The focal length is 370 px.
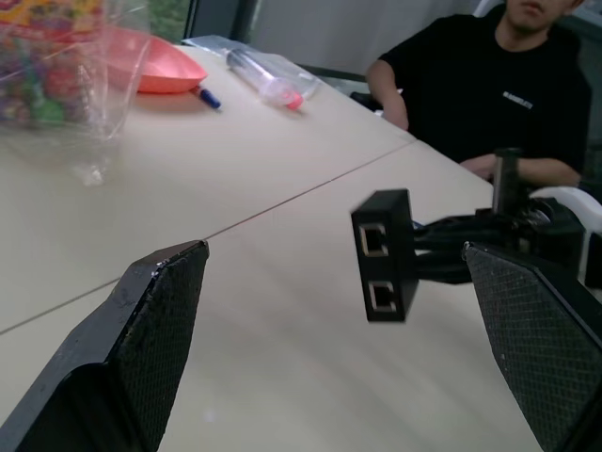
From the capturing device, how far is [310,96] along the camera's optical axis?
2.368 ft

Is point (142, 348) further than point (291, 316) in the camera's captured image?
No

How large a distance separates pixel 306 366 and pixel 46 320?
0.468 ft

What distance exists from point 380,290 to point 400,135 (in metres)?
0.676

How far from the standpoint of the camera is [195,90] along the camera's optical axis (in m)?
0.507

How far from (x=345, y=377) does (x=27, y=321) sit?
0.579 ft

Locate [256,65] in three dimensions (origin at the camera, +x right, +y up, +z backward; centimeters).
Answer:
(-7.3, 26.9, -61.5)

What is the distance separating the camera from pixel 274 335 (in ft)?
0.762

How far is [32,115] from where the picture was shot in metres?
0.298

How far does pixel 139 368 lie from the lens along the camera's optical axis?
0.063 meters

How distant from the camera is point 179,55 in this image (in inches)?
21.89

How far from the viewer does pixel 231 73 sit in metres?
0.639

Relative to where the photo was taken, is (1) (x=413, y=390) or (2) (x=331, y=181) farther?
(2) (x=331, y=181)

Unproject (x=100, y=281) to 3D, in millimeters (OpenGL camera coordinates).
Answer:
(-118, -32, -218)

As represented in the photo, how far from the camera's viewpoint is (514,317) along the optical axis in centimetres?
7.7

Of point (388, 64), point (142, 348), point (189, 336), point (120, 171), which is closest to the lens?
point (142, 348)

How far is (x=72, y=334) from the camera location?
6.1 cm

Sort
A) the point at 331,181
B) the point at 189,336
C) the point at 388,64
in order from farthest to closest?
the point at 388,64 > the point at 331,181 > the point at 189,336

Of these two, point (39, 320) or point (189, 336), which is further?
point (39, 320)

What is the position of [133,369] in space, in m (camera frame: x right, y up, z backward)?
(-0.027, -0.023, -0.061)

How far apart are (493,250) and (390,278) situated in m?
0.093

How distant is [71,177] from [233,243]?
131 millimetres
